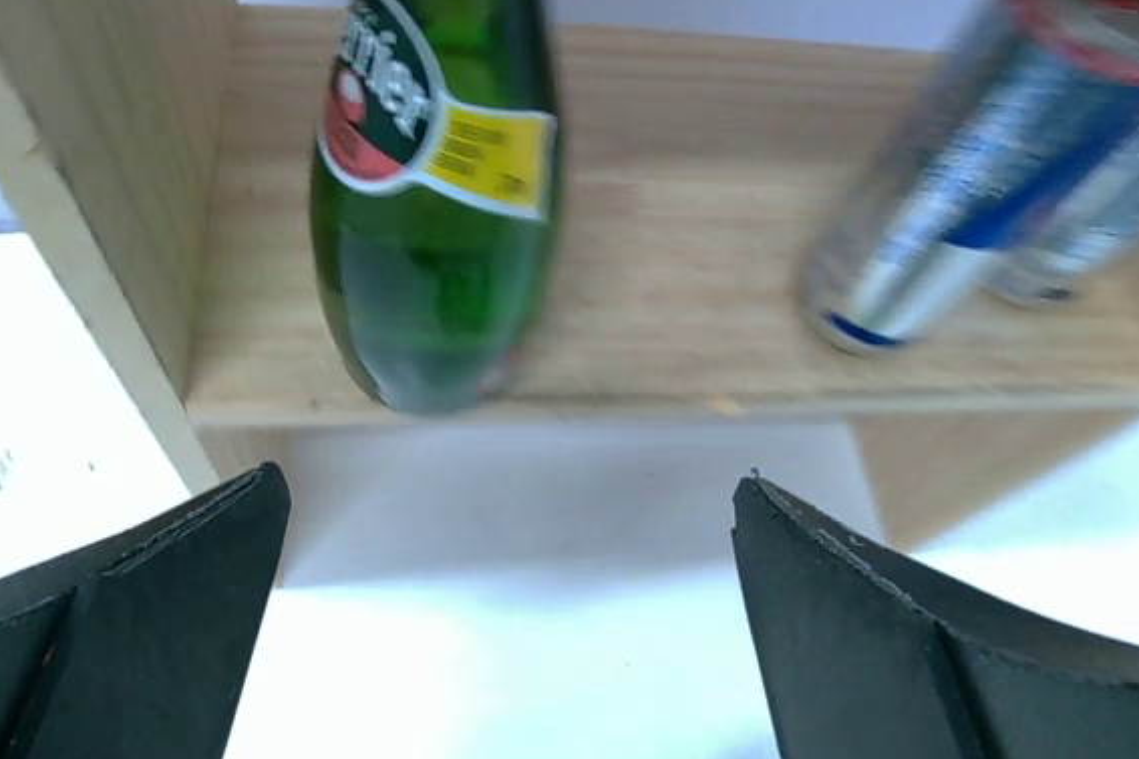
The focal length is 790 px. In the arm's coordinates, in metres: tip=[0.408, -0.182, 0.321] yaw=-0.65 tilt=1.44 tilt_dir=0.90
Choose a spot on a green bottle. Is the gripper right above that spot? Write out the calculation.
Green bottle: at (435, 192)
Spot straight below the gripper: (431, 736)
Gap right in the picture ≈ -0.019 m
Gap up in the picture ≈ 0.062 m
Picture right, in the arm's axes = (cos(yaw), sin(yaw)) = (cos(-0.65), sin(-0.65)) = (0.796, -0.605)
Picture up, in the arm's axes = (-sin(yaw), cos(yaw)) = (0.605, 0.796)
Move = gap right × picture right + gap up × picture up = -0.019 × (0.796, -0.605) + 0.062 × (0.605, 0.796) = (0.022, 0.061) m
Target = tip + move = (0.408, -0.182) + (0.022, 0.061) = (0.430, -0.121) m
Distance to move = √(0.022² + 0.061²) = 0.065 m
Lined up (within 0.02 m)? 0.065 ≥ 0.02, so no
